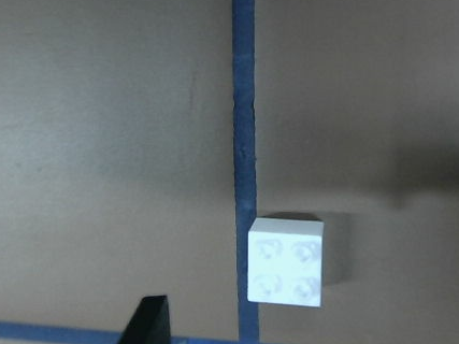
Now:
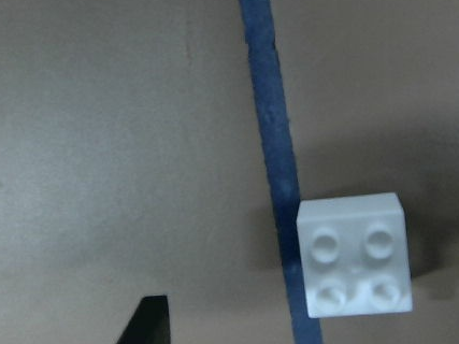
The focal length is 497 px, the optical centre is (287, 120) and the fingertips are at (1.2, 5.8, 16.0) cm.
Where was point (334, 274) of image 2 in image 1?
[270, 273]
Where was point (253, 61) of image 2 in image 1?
[236, 114]
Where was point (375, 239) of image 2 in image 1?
[299, 251]
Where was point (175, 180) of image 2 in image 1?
[169, 187]
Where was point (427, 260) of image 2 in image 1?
[337, 272]
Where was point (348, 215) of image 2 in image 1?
[286, 233]
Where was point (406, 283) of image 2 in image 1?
[318, 287]
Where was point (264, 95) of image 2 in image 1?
[241, 138]
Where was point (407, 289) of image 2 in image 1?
[318, 291]
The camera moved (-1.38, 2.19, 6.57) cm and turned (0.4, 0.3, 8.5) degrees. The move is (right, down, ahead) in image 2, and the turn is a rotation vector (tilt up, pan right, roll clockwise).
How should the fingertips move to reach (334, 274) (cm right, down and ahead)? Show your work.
Match in image 1: (270, 273)
Lens distortion: small
Without the rotation = (270, 273) rotated by (-0.4, -0.3, -8.5) degrees = (290, 278)
Disparity in x = 290 − 334 = -44 px
Pixels from centre = 290 − 287 = 3 px
Depth = (focal length × move right − pixels from centre × move ahead) ÷ disparity = (497 × (-1.38) − 3 × 6.57) ÷ (-44) = (-685.86 − 19.71) ÷ (-44) = -705.57 ÷ (-44) = 16.0 cm
Right of the camera = (x − centre x) × depth ÷ focal length = (334 − 287) × 16.0 ÷ 497 = 1.5 cm
Down from the camera = (y − centre y) × depth ÷ focal length = (274 − 120) × 16.0 ÷ 497 = 5.0 cm
Offset = (right, down, depth) − fingertips = (1.5, 5.0, 16.0) − (1.2, 5.8, 16.0) = (0.3, -0.8, 0.0) cm
Between the fingers? yes
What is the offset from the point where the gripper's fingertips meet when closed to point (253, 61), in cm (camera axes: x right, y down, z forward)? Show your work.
Match in image 1: (236, 114)
Lens distortion: small
Without the rotation = (236, 114) rotated by (-0.4, -0.3, -8.5) degrees = (233, 125)
Disparity in y = 125 − 61 = 64 px
Pixels from centre = 125 − 120 = 5 px
Depth = (focal length × move down − pixels from centre × move ahead) ÷ disparity = (497 × 2.19 − 5 × 6.57) ÷ 64 = (1088.43 − 32.85) ÷ 64 = 1055.58 ÷ 64 = 16.5 cm
Right of the camera = (x − centre x) × depth ÷ focal length = (253 − 287) × 16.5 ÷ 497 = -1.1 cm
Down from the camera = (y − centre y) × depth ÷ focal length = (61 − 120) × 16.5 ÷ 497 = -2.0 cm
Offset = (right, down, depth) − fingertips = (-1.1, -2.0, 16.5) − (1.2, 5.8, 16.0) = (-2.3, -7.8, 0.5) cm
Between the fingers? no
